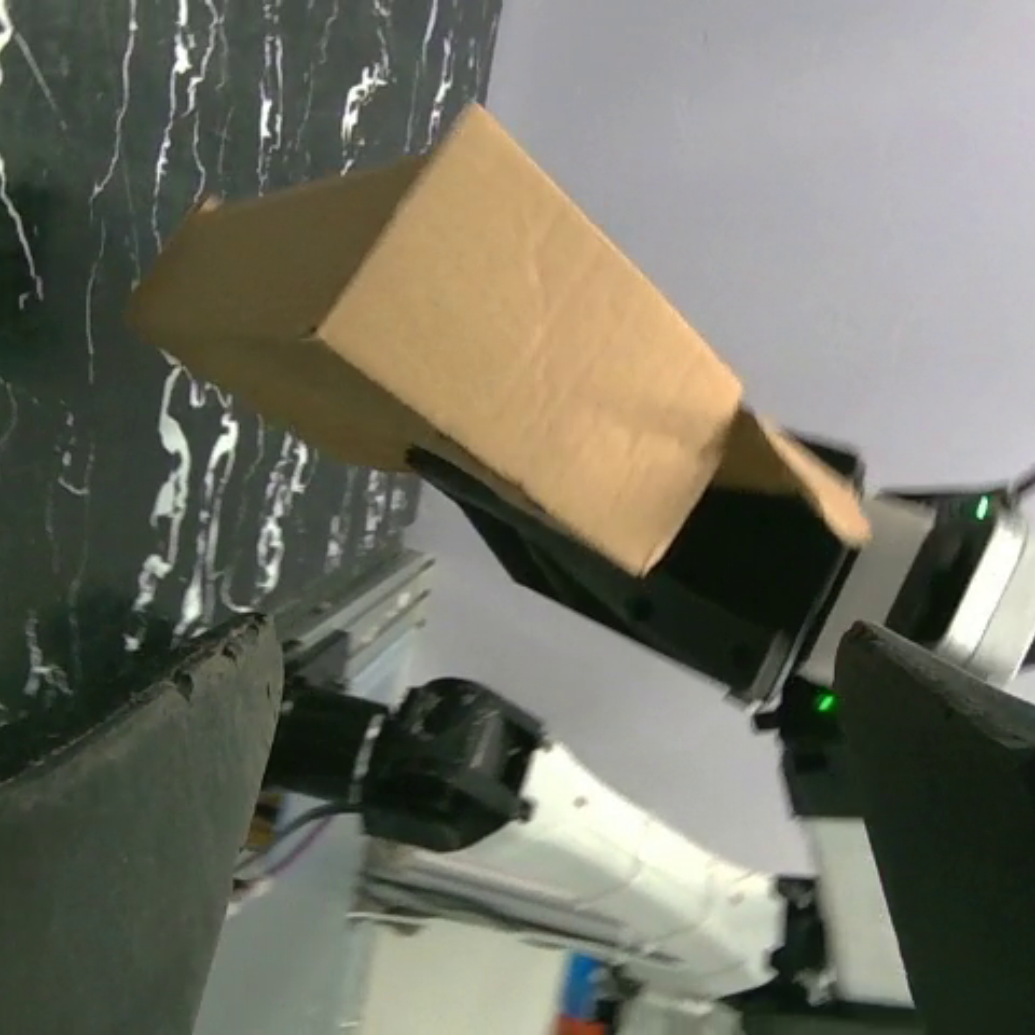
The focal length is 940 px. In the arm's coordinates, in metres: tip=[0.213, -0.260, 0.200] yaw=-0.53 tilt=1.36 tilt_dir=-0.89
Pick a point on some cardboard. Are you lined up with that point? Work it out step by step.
Cardboard: at (406, 300)
Where the gripper would land if lowered vertically: left of the image
Error right in the image ≈ 0.051 m
Error up in the image ≈ 0.006 m
Image right, in the arm's axes = (cos(yaw), sin(yaw)) = (cos(-0.53), sin(-0.53)) = (0.863, -0.506)
Image up, in the arm's axes = (-sin(yaw), cos(yaw)) = (0.506, 0.863)
Move = error right × image right + error up × image up = 0.051 × (0.863, -0.506) + 0.006 × (0.506, 0.863) = (0.047, -0.021) m
Goal = tip + move = (0.213, -0.260) + (0.047, -0.021) = (0.260, -0.281) m
Distance to move = √(0.047² + (-0.021)²) = 0.051 m
Lined up (within 0.02 m)? 0.051 ≥ 0.02, so no
